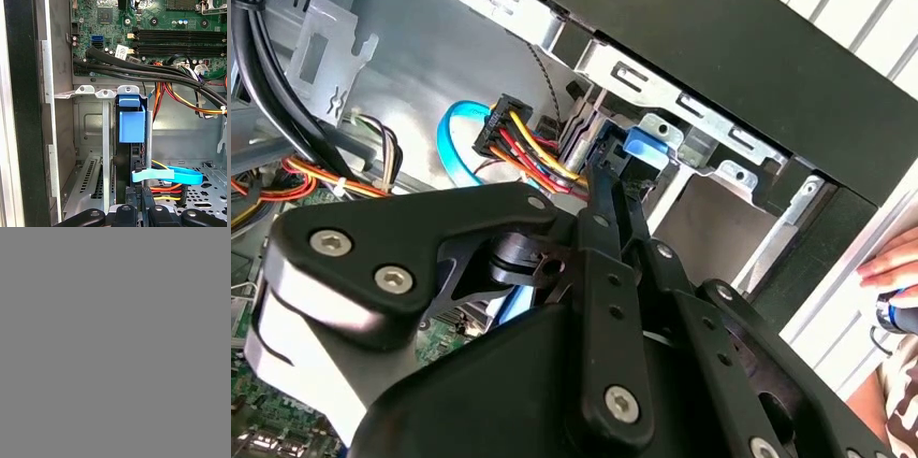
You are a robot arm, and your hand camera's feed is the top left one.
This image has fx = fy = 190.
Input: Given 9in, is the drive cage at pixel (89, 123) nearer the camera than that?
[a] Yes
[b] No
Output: b
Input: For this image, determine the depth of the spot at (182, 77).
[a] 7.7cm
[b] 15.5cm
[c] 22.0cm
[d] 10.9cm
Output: c
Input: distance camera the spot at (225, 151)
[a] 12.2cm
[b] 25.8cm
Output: b
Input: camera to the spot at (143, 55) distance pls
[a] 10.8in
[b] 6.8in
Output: a
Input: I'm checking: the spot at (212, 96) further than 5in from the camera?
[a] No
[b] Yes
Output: b
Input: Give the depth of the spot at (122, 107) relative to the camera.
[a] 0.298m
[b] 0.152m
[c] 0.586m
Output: b
